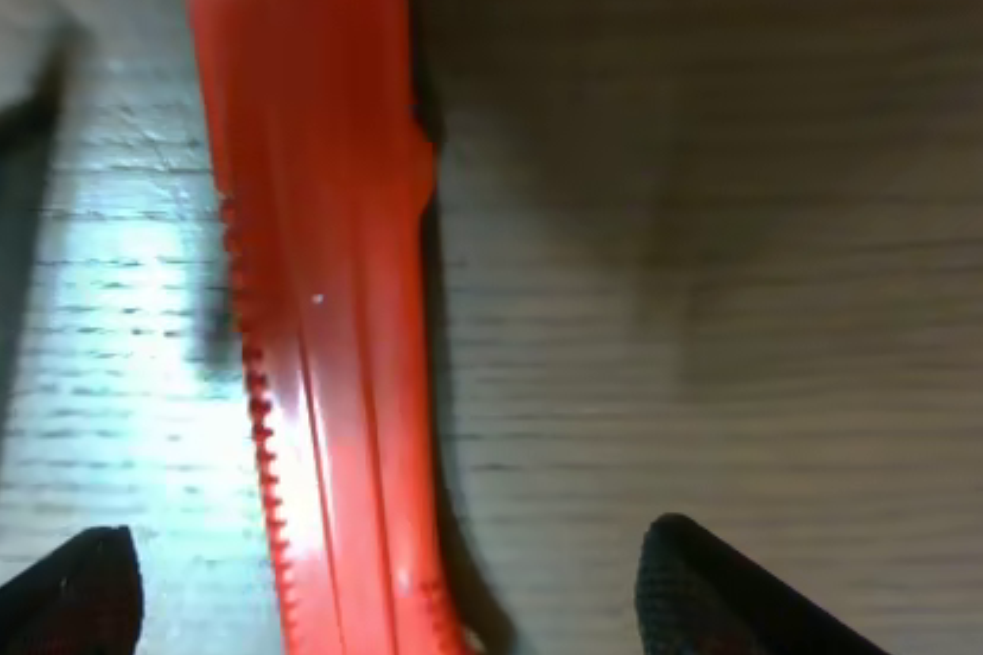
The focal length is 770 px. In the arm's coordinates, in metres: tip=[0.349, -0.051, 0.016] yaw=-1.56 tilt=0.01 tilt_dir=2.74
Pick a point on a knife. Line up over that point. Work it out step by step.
Knife: pixel (335, 328)
Spot straight below the gripper: (386, 510)
Offset right in the picture: about -0.007 m
Offset up in the picture: about 0.028 m
Picture right, in the arm's axes = (cos(yaw), sin(yaw)) = (cos(-1.56), sin(-1.56)) = (0.011, -1.000)
Picture up, in the arm's axes = (-sin(yaw), cos(yaw)) = (1.000, 0.011)
Move = offset right * picture right + offset up * picture up = -0.007 * (0.011, -1.000) + 0.028 * (1.000, 0.011) = (0.028, 0.007) m
New position = tip + move = (0.349, -0.051) + (0.028, 0.007) = (0.377, -0.044) m
Distance to move = sqrt(0.028^2 + 0.007^2) = 0.029 m
Lined up before the move (within 0.02 m)? 0.029 >= 0.02, so no
